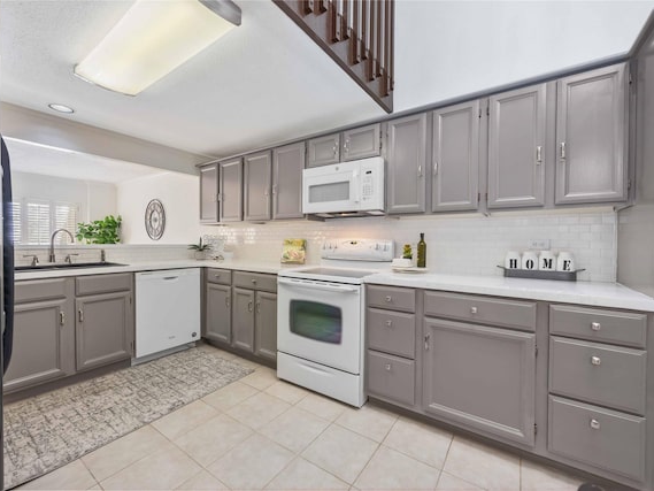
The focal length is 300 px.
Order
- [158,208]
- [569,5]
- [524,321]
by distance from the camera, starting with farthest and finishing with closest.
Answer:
[158,208] → [569,5] → [524,321]

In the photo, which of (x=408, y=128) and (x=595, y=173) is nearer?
(x=595, y=173)

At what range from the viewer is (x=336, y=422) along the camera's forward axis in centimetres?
202

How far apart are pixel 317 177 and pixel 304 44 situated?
44.2 inches

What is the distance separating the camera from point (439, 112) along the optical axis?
7.16ft

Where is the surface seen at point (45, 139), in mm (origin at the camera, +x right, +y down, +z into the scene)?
(-2493, -937, 2760)

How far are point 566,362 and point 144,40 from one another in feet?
9.26

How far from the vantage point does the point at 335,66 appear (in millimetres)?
1949

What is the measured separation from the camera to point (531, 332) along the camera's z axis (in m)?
1.61

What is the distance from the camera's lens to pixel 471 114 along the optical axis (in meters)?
2.06

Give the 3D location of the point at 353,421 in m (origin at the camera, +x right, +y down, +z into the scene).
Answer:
(0.18, 1.18, 2.03)

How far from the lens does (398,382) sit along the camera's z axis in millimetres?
2054

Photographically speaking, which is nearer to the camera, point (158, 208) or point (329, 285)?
point (329, 285)

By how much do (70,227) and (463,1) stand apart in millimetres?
7649

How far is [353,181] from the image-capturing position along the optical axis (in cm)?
248

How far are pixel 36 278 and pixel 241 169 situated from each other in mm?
1996

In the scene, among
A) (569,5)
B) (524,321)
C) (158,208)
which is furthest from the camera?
(158,208)

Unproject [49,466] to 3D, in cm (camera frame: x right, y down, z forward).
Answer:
(-146, 116, 164)

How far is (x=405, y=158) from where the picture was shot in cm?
235

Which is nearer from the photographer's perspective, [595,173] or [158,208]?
[595,173]

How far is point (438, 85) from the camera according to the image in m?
2.37

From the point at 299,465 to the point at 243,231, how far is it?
111 inches

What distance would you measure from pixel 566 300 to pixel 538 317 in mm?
159
